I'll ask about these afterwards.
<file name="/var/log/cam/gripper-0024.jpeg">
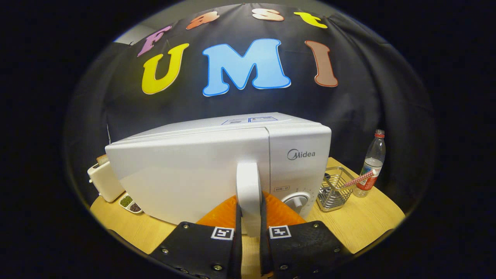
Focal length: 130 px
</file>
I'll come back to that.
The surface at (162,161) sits 4.7 inches from the camera.
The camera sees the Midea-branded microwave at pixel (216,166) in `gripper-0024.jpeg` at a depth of 4.8 inches.
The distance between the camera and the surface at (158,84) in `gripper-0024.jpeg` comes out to 15.8 inches.
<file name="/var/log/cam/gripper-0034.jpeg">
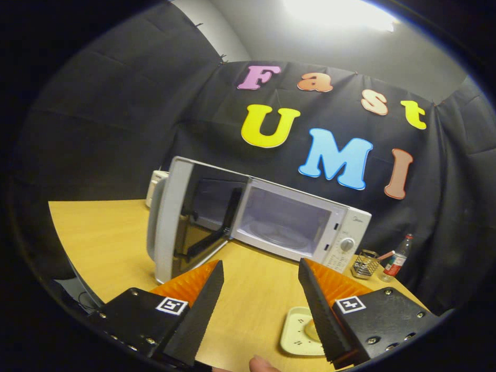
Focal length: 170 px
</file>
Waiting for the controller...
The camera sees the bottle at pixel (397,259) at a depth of 14.1 inches.
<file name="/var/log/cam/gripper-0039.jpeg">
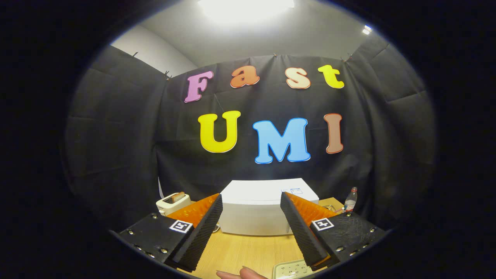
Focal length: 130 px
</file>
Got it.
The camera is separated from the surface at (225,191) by 20.2 inches.
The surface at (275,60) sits 30.8 inches from the camera.
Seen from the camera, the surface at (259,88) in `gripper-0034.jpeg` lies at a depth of 36.7 inches.
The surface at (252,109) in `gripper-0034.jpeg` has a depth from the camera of 35.9 inches.
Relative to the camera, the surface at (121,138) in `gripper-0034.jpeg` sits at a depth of 26.9 inches.
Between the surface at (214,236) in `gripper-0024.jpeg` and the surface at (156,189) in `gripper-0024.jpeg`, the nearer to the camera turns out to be the surface at (214,236) in `gripper-0024.jpeg`.
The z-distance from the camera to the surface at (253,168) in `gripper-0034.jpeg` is 34.1 inches.
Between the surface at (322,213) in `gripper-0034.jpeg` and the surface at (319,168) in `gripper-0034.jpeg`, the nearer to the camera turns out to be the surface at (322,213) in `gripper-0034.jpeg`.
